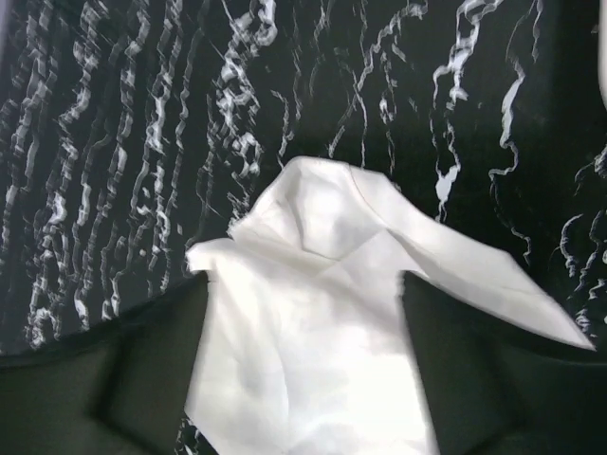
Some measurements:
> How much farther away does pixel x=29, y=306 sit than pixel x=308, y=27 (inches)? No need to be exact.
That's about 6 in.
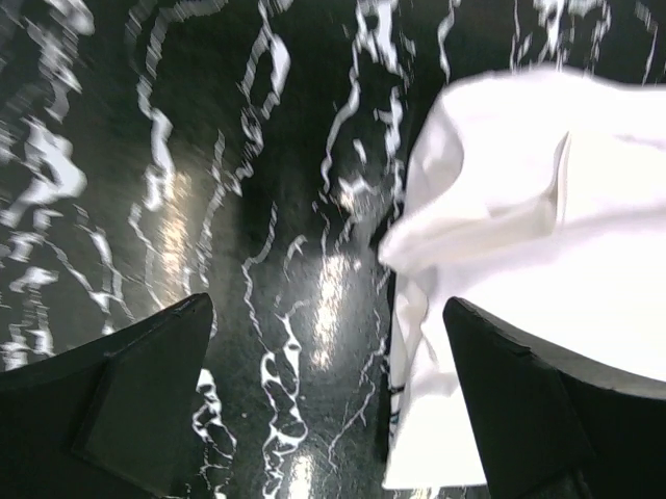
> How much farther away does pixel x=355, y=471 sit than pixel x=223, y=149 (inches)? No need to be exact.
That's about 3 in.
